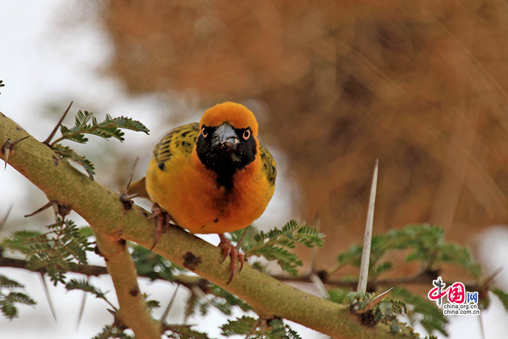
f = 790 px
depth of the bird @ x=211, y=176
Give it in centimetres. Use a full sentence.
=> The bird @ x=211, y=176 is at a depth of 33.9 centimetres.
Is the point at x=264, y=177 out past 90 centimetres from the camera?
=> nope
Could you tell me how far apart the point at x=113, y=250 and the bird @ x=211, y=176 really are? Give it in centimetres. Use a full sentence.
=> From the point at x=113, y=250 to the bird @ x=211, y=176 it is 7.6 centimetres.
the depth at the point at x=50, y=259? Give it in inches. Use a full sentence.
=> The range from the camera to the point at x=50, y=259 is 11.2 inches.
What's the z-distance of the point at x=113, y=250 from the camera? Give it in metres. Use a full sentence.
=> The distance between the lens and the point at x=113, y=250 is 0.273 metres.
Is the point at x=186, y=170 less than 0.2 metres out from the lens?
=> nope
